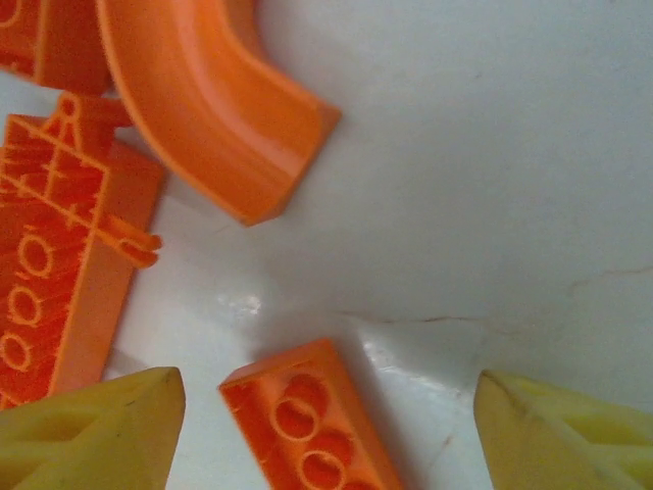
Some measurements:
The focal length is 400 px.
nearest to cam (the spot at pixel x=558, y=113|the spot at pixel x=18, y=282) = The spot at pixel x=558, y=113.
camera range to the orange brick at x=306, y=429 = 4 inches.
camera depth of the spot at pixel x=241, y=134 = 4 inches.
the spot at pixel x=430, y=452 depth estimate = 4 inches.
depth to the spot at pixel x=306, y=132 = 3 inches.
the spot at pixel x=257, y=430 distance from lens = 4 inches.
